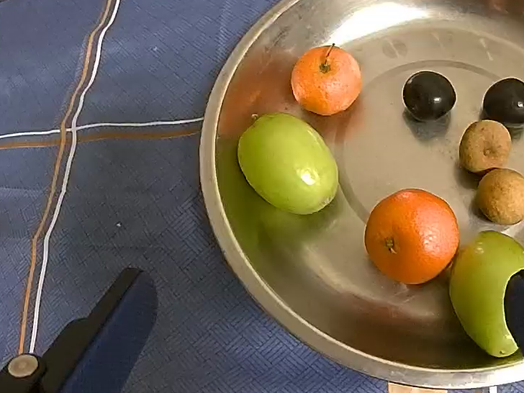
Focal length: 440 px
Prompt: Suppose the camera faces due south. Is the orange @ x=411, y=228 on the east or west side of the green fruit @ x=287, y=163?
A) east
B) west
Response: B

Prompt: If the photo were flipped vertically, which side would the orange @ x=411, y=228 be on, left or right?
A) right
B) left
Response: A

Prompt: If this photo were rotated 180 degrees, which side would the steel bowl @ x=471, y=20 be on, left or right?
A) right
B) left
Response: B

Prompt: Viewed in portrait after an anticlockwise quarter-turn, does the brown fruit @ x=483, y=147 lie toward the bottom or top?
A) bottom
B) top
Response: B

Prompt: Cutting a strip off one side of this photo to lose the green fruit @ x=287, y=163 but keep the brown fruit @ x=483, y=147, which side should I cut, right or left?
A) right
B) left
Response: B

